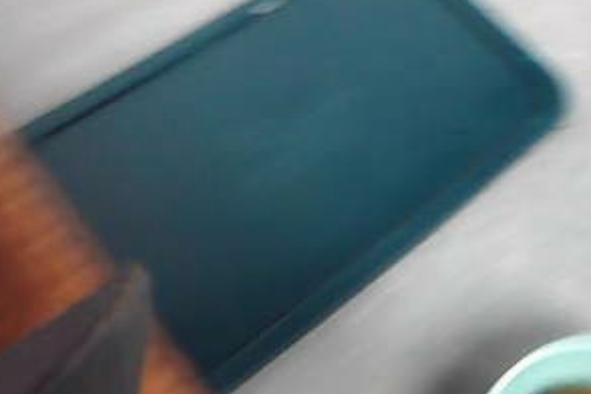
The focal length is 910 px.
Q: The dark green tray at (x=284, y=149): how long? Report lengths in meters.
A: approx. 0.236 m
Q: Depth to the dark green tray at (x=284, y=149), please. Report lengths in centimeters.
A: approx. 46.4 cm
